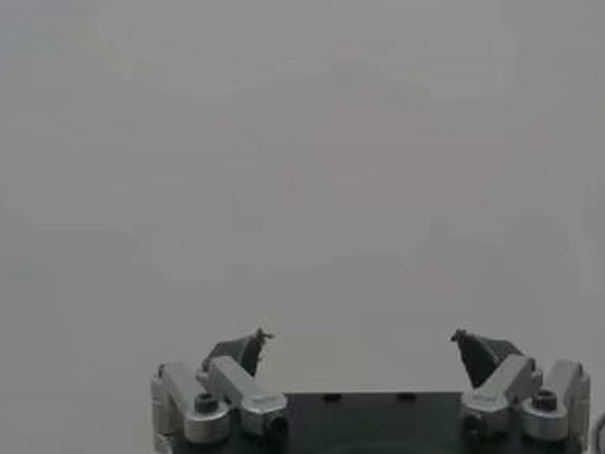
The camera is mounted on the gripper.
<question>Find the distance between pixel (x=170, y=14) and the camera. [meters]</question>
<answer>0.646 m or so.</answer>
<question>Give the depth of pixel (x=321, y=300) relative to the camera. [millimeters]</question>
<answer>It's 639 mm away.</answer>
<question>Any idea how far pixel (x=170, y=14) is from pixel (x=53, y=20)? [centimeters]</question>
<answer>14.0 cm</answer>
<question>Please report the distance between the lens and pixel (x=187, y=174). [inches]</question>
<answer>The camera is 25.3 in from pixel (x=187, y=174).</answer>
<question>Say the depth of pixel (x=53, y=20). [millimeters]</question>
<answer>Somewhere near 640 mm.</answer>
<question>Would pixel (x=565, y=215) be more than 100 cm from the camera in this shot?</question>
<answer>nope</answer>
